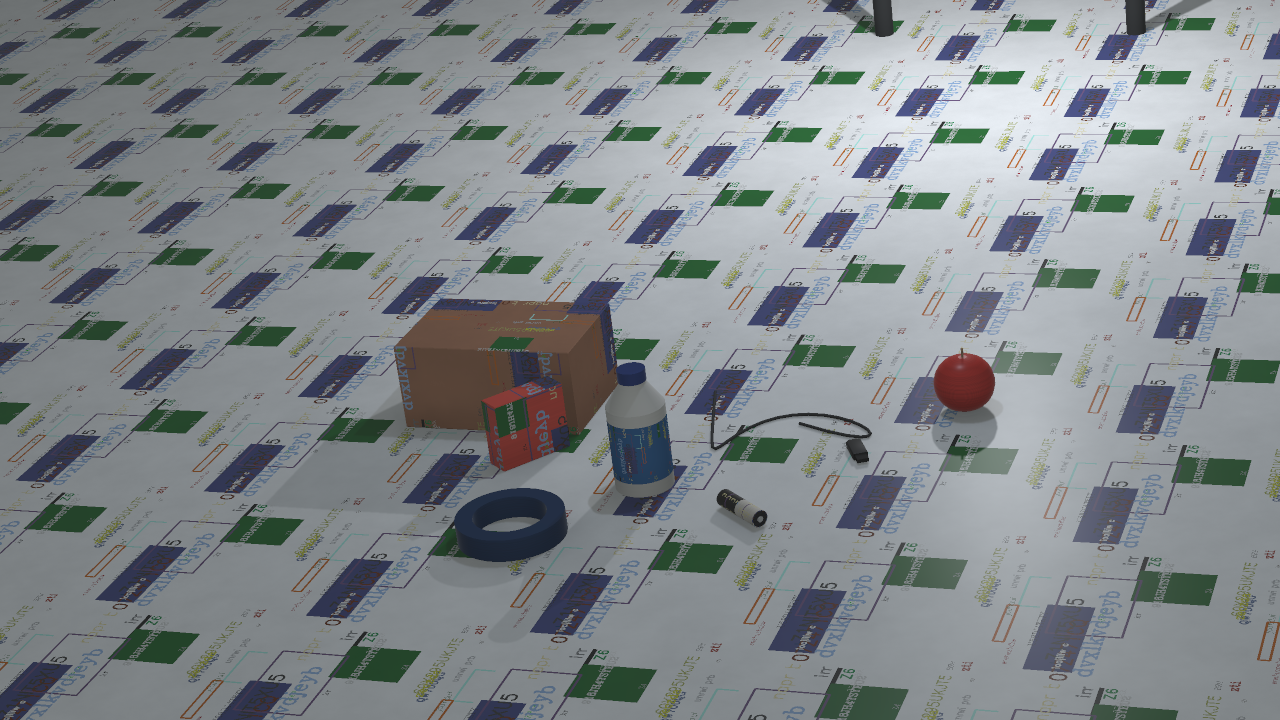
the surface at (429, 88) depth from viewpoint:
4.10 m
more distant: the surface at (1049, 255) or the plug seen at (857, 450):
the surface at (1049, 255)
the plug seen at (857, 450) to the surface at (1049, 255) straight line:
0.55 m
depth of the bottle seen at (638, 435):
2.75 m
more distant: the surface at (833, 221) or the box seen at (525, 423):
the surface at (833, 221)
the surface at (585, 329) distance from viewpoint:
2.94 m
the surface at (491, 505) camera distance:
2.76 m
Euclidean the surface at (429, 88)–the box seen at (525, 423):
1.34 m
